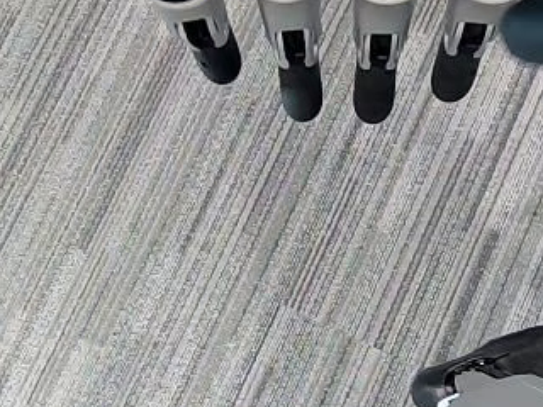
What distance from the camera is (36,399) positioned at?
63.2 centimetres

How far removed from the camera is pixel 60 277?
0.661m

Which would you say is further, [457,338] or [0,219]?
[0,219]

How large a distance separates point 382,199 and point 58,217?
0.385 metres

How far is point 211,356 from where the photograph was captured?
1.956 ft

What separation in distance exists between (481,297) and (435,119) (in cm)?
21.1

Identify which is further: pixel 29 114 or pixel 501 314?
pixel 29 114

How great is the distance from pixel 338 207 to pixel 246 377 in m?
0.214

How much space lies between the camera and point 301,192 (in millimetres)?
617

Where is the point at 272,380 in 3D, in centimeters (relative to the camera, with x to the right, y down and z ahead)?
(0.0, 19.3, 57.3)

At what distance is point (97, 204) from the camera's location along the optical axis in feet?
2.210

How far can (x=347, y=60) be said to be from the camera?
0.644 m

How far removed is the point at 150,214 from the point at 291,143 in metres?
0.186

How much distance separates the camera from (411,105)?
0.609 m

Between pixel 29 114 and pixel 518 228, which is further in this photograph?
pixel 29 114

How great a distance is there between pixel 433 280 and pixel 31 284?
0.465m

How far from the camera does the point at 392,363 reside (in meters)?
0.546

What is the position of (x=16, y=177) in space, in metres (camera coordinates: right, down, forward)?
(-0.304, -0.030, 0.707)

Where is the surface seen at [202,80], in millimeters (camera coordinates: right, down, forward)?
(-81, -150, 682)

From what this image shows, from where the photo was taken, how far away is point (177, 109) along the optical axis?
680 millimetres

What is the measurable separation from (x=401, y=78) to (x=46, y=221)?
45.4 centimetres
